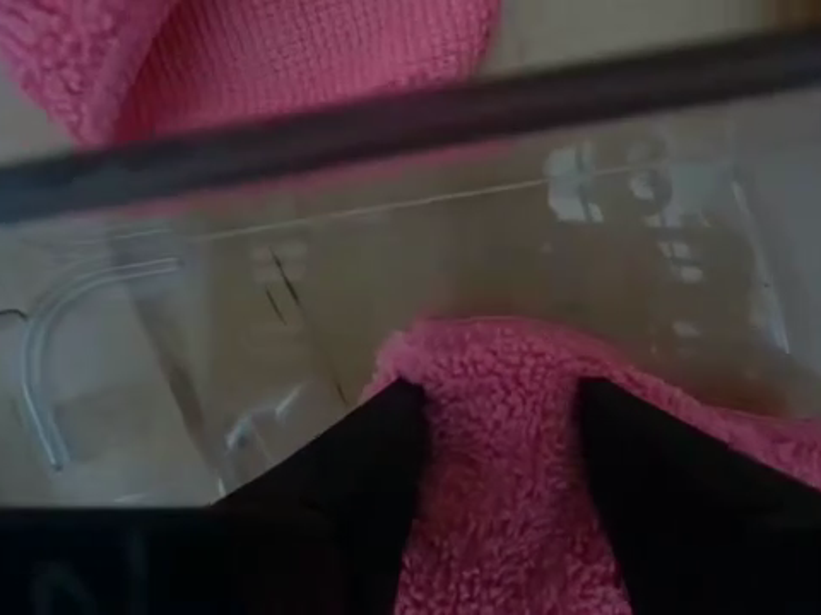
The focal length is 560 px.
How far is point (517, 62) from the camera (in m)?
0.100
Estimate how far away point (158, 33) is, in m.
0.082
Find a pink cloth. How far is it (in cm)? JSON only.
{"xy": [139, 69], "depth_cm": 8.2}
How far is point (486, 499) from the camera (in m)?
0.097
